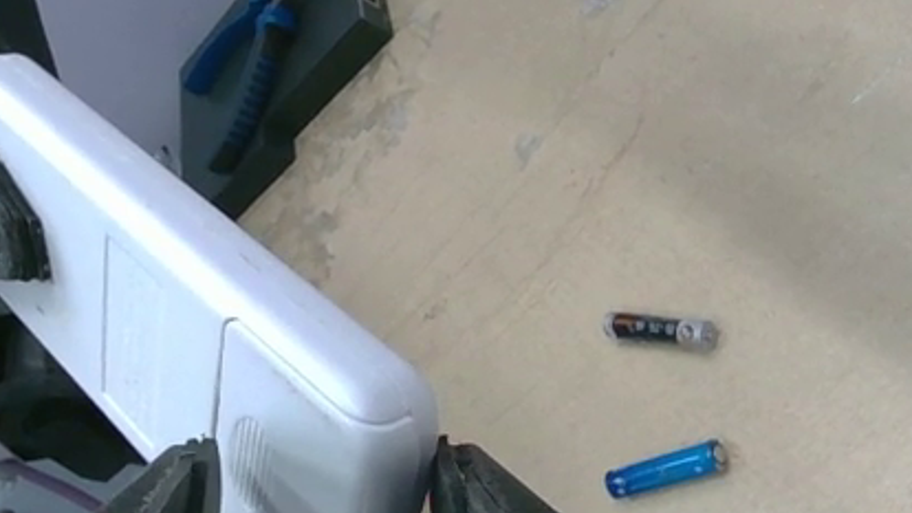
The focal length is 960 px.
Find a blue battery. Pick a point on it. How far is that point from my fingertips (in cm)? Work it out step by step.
Where the fingertips would meet: at (325, 438), depth ≈ 14.8 cm
Blue battery: at (692, 463), depth ≈ 31.0 cm
Ahead = object depth - fingertip depth = 31.0 - 14.8 = 16.2 cm
Right of the fingertips ≈ 11.7 cm
Down from the fingertips ≈ 3.7 cm
Distance = sqrt(ahead^2 + right^2 + down^2) = sqrt(16.2^2 + 11.7^2 + 3.7^2) = 20.3 cm
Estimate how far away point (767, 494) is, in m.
0.29
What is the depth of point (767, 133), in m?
0.33
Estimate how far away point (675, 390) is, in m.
0.33
